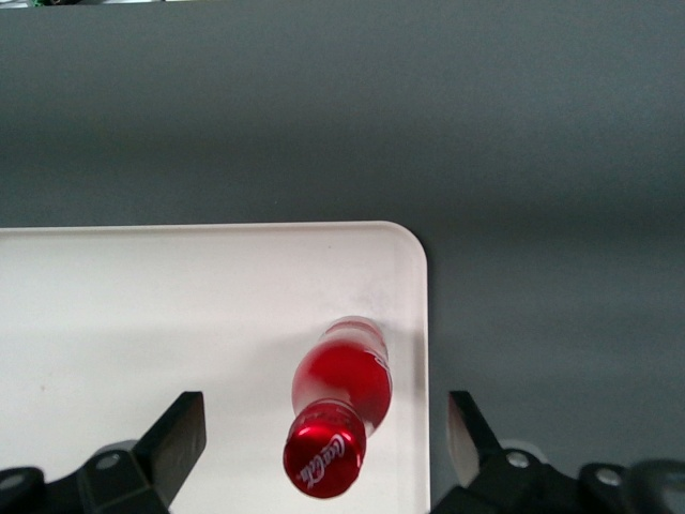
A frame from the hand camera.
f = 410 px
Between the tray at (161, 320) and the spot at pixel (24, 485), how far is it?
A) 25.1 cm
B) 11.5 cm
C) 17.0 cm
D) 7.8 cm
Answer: A) 25.1 cm
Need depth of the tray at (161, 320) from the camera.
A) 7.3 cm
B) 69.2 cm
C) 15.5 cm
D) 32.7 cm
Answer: D) 32.7 cm
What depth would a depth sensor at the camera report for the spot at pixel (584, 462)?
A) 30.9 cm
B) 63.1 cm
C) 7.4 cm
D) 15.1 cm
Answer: A) 30.9 cm
